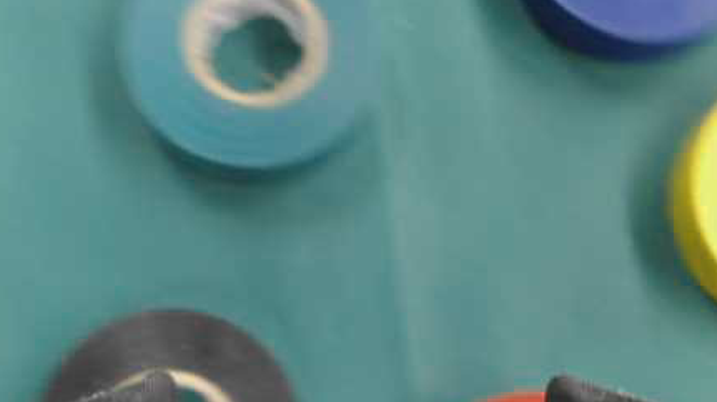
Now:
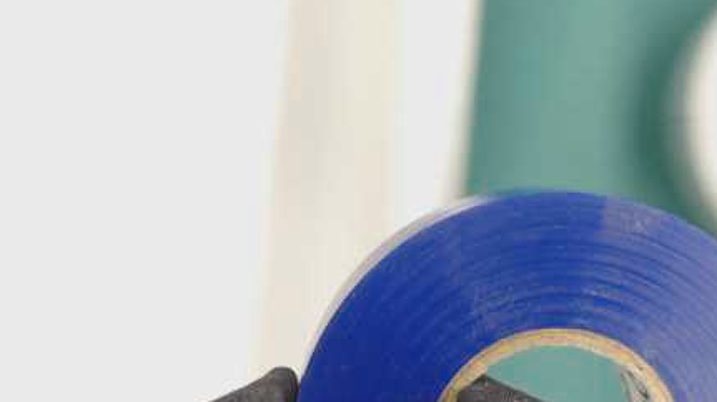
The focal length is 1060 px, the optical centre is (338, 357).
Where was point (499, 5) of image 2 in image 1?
out of view
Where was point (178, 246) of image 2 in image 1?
out of view
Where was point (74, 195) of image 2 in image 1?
out of view
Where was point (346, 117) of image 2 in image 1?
out of view
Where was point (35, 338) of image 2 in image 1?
out of view
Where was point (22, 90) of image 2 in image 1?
out of view
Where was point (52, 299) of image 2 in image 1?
out of view
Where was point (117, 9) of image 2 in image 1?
out of view
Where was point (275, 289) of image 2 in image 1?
out of view
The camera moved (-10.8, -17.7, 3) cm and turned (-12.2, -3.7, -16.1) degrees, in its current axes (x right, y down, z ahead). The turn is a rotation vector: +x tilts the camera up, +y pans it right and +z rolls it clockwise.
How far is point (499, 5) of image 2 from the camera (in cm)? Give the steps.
Same point in image 1: out of view, so can't triangulate
Depth ≈ 23.8 cm
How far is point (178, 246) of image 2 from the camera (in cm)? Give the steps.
Same point in image 1: out of view, so can't triangulate
Depth ≈ 24.3 cm
